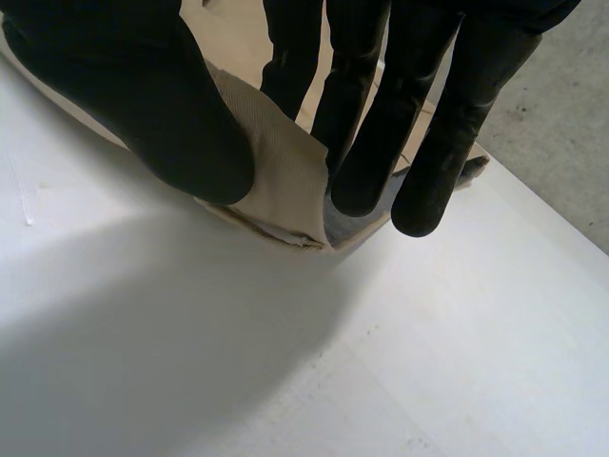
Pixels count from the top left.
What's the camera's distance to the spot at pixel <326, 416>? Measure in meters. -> Looks like 0.132 meters.
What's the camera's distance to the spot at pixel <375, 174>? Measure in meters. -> Looks like 0.122 meters.
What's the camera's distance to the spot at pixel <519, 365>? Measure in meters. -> Looks like 0.218 meters.
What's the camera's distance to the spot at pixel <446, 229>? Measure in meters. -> Looks like 0.290 meters.
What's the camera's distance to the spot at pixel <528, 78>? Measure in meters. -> Looks like 0.543 meters.
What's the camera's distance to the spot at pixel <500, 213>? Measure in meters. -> Looks like 0.395 meters.
